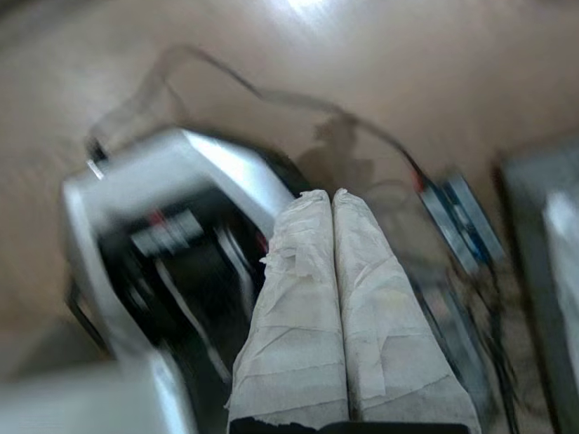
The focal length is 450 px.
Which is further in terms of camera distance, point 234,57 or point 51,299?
point 51,299

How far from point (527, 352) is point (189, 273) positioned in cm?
91.2

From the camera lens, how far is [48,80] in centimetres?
98.5

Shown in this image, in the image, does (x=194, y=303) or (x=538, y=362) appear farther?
(x=538, y=362)

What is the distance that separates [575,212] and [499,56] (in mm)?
413

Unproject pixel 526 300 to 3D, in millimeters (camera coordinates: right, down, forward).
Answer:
(594, 210, 1119)

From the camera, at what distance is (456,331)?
1179 mm

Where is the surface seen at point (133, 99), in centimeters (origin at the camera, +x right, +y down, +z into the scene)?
(-34.2, -25.7, 99.3)

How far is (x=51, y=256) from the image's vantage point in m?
1.150

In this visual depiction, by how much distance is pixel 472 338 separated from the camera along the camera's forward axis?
1.178 meters

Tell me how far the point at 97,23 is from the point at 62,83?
155 mm

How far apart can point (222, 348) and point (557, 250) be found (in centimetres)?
66.2

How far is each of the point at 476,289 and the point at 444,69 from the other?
21.25 inches

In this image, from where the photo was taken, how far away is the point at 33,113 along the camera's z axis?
1.014 metres

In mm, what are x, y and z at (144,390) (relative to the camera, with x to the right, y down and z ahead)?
(-149, 178, 452)

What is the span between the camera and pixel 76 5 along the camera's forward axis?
0.928m

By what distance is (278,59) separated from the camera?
0.950 metres

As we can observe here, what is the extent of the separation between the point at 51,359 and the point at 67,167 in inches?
18.76

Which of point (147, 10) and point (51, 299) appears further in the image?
point (51, 299)

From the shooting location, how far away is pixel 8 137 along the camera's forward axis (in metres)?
1.037

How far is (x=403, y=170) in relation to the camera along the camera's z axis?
102.9 centimetres
